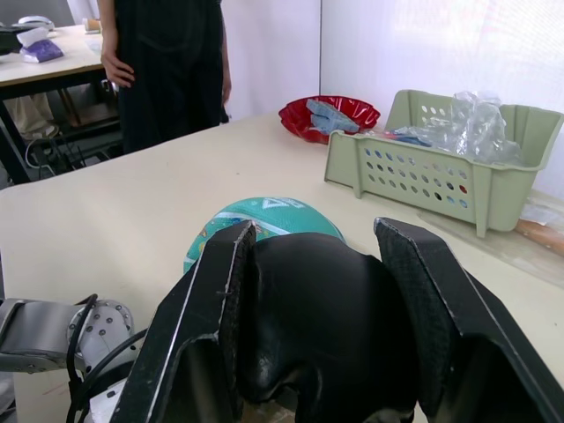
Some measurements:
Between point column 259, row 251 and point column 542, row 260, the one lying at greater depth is point column 542, row 260.
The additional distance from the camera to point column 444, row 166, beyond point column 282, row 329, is 42.9 cm.
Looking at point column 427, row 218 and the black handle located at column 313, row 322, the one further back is point column 427, row 218.
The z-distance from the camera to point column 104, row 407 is 24.8 cm.
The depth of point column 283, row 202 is 36.0 cm.
